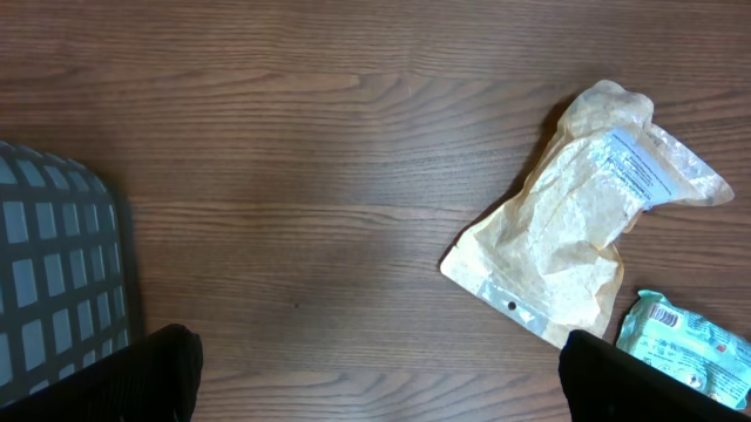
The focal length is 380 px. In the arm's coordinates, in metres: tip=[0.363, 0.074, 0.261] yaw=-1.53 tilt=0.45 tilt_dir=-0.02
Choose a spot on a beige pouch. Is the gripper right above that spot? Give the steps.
Beige pouch: at (533, 259)
Where the gripper would land: (367, 244)
Offset right in the picture ≈ 0.144 m
Offset up in the picture ≈ -0.008 m
Picture right, in the arm's axes = (cos(yaw), sin(yaw)) = (cos(-1.53), sin(-1.53)) = (0.041, -0.999)
Picture up, in the arm's axes = (-sin(yaw), cos(yaw)) = (0.999, 0.041)
Move = offset right * picture right + offset up * picture up = 0.144 * (0.041, -0.999) + (-0.008) * (0.999, 0.041) = (-0.002, -0.144) m
Goal = tip + move = (0.363, 0.074) + (-0.002, -0.144) = (0.361, -0.070) m
Distance to move = sqrt((-0.002)^2 + (-0.144)^2) = 0.144 m
Lined up (within 0.02 m)? 0.144 >= 0.02, so no
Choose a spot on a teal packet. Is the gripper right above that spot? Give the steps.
Teal packet: at (669, 338)
Where the gripper would land: (367, 244)
Offset right in the picture ≈ 0.278 m
Offset up in the picture ≈ -0.082 m
Picture right, in the arm's axes = (cos(yaw), sin(yaw)) = (cos(-1.53), sin(-1.53)) = (0.041, -0.999)
Picture up, in the arm's axes = (-sin(yaw), cos(yaw)) = (0.999, 0.041)
Move = offset right * picture right + offset up * picture up = 0.278 * (0.041, -0.999) + (-0.082) * (0.999, 0.041) = (-0.071, -0.281) m
Goal = tip + move = (0.363, 0.074) + (-0.071, -0.281) = (0.292, -0.207) m
Distance to move = sqrt((-0.071)^2 + (-0.281)^2) = 0.290 m
Lined up (within 0.02 m)? 0.290 >= 0.02, so no
